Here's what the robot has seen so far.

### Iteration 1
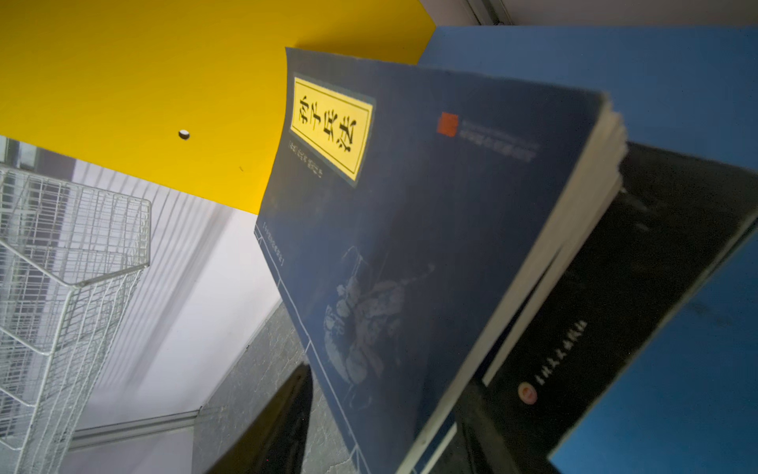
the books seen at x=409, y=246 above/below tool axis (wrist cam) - 4 cm up.

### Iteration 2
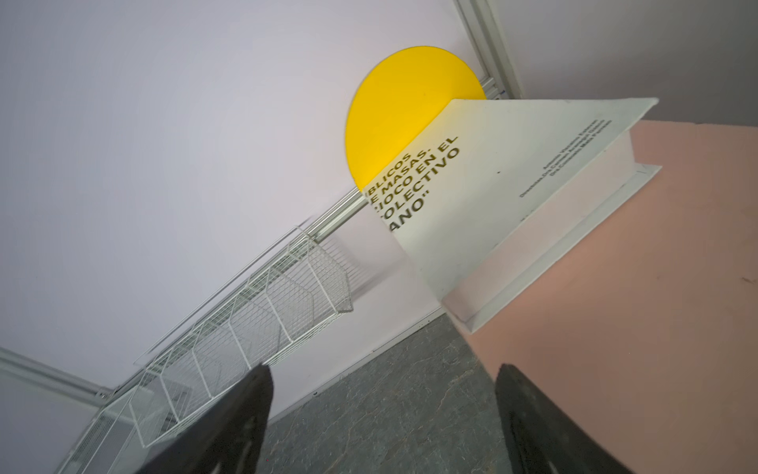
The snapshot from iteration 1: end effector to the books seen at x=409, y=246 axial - 2 cm.
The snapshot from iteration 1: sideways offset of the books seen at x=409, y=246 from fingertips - 1 cm right.
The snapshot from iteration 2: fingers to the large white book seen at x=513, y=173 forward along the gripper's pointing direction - 12 cm.
